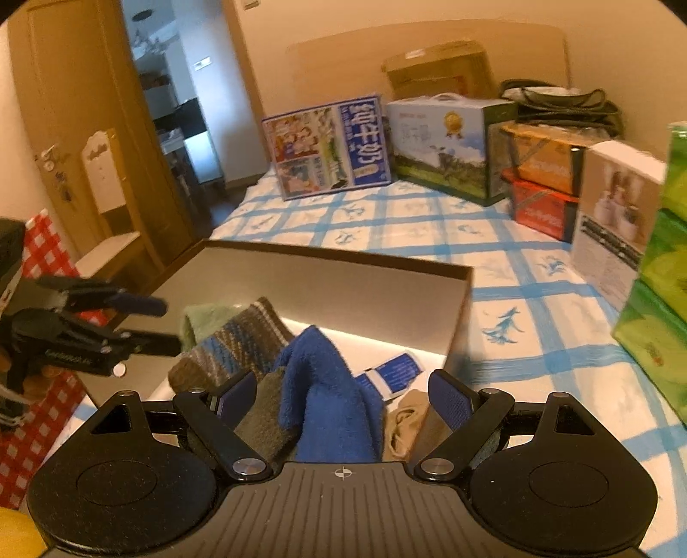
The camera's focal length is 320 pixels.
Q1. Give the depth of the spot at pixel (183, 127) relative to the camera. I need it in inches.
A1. The distance between the camera and the spot at pixel (183, 127) comes out to 101.9 inches.

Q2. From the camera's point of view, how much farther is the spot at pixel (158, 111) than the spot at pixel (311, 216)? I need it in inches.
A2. Depth-wise, the spot at pixel (158, 111) exceeds the spot at pixel (311, 216) by 67.8 inches.

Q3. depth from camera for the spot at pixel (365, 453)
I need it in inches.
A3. In camera coordinates, the spot at pixel (365, 453) has a depth of 8.1 inches.

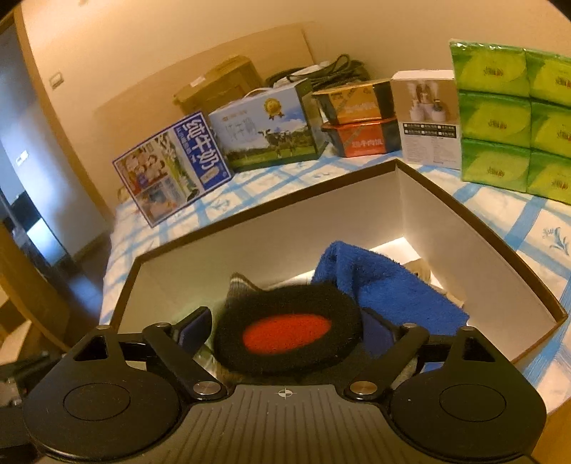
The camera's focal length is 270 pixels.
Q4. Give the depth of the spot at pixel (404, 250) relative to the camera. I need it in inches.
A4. The distance between the camera and the spot at pixel (404, 250) comes out to 12.8 inches.

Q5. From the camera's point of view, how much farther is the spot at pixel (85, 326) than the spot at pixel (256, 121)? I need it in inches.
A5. Depth-wise, the spot at pixel (85, 326) exceeds the spot at pixel (256, 121) by 30.4 inches.

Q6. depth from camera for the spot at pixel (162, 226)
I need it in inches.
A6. In camera coordinates, the spot at pixel (162, 226) has a depth of 26.4 inches.

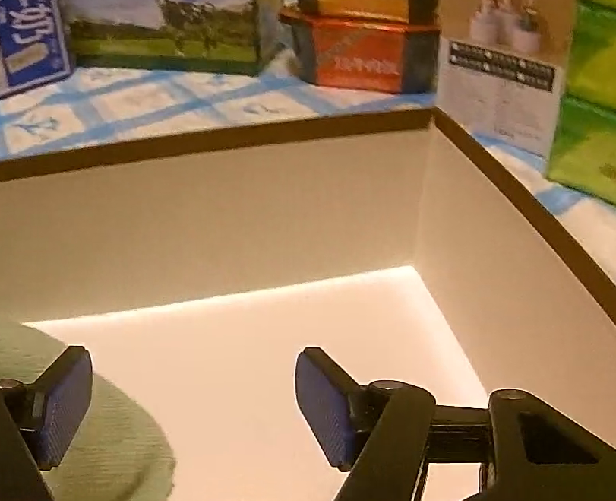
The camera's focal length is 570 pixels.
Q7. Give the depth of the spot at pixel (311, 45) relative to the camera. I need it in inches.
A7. The distance between the camera and the spot at pixel (311, 45) comes out to 24.6 inches.

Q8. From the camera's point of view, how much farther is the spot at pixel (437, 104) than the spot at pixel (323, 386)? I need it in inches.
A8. Depth-wise, the spot at pixel (437, 104) exceeds the spot at pixel (323, 386) by 17.6 inches.

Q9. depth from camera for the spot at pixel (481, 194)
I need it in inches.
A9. In camera coordinates, the spot at pixel (481, 194) has a depth of 11.4 inches.

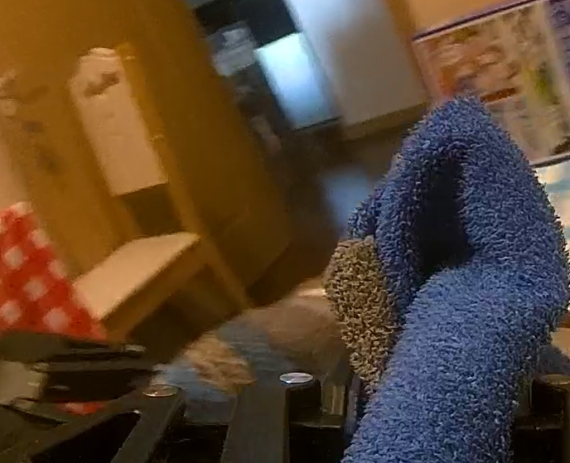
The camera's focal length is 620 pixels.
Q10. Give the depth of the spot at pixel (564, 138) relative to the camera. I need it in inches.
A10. The distance between the camera and the spot at pixel (564, 138) comes out to 29.4 inches.

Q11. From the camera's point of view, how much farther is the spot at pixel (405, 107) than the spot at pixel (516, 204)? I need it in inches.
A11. Depth-wise, the spot at pixel (405, 107) exceeds the spot at pixel (516, 204) by 115.2 inches.

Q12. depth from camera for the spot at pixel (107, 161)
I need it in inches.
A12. In camera coordinates, the spot at pixel (107, 161) has a depth of 68.6 inches.

